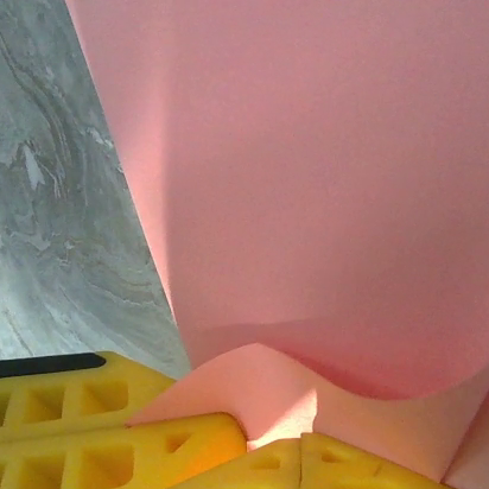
Q1. Up or down in the image to point at the sheet at pixel (354, 177)?
A1. Up

Q2. How far left or right of the fingertips is the sheet at pixel (354, 177) in cm?
A2. Right by 0.7 cm

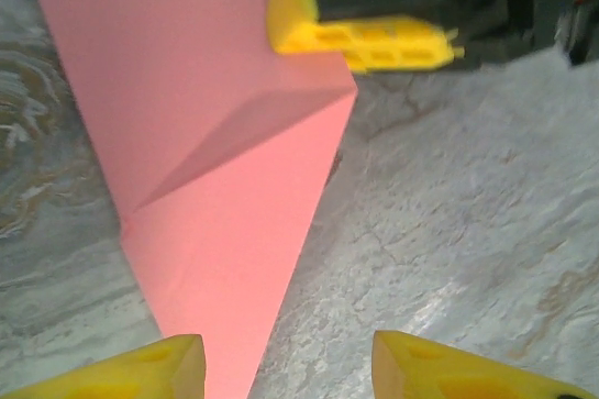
Q3. Up or down in the image to point at the slim salmon-pink paper plane?
A3. Up

Q4. How far left or right of the fingertips is the slim salmon-pink paper plane in cm?
A4. Left by 2.2 cm

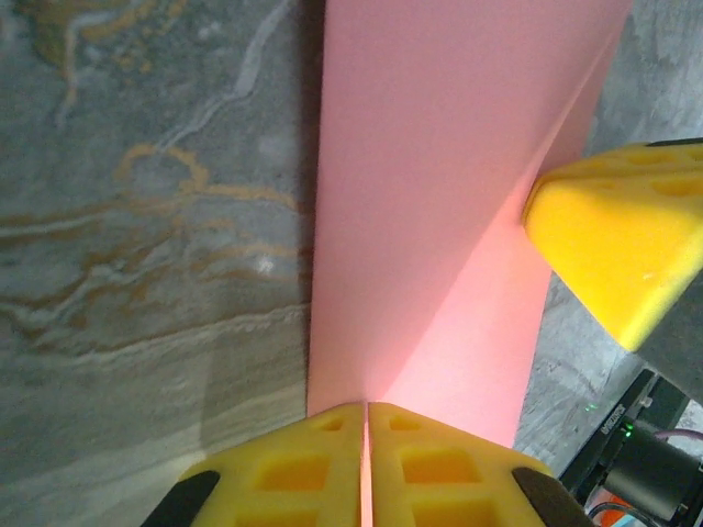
Q5. Up or down in the image to point at the sheet at pixel (439, 221)?
A5. Up

Q6. How far left or right of the fingertips is the sheet at pixel (439, 221) in cm?
A6. Right by 1.5 cm

